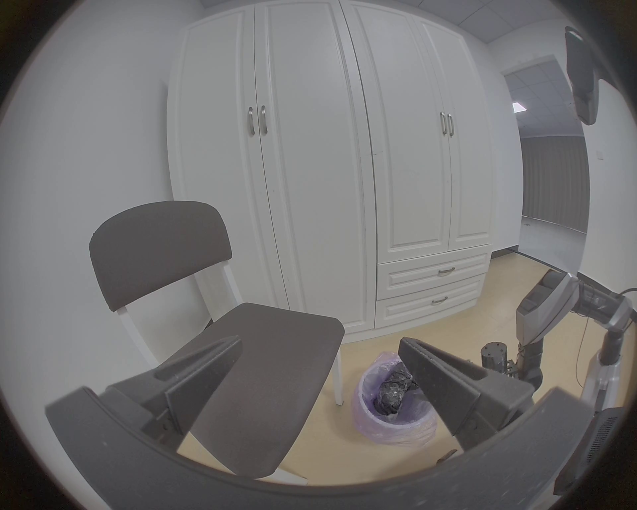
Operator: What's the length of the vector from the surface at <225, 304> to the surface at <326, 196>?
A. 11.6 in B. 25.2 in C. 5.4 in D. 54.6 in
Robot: B
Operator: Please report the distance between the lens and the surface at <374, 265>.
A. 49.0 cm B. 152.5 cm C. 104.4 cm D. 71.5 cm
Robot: D
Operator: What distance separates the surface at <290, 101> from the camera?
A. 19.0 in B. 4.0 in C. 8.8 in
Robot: A
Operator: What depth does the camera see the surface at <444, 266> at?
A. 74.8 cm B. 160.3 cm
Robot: A
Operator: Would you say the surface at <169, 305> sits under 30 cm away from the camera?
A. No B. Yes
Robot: A
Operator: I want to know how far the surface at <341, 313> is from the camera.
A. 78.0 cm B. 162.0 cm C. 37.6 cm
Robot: A
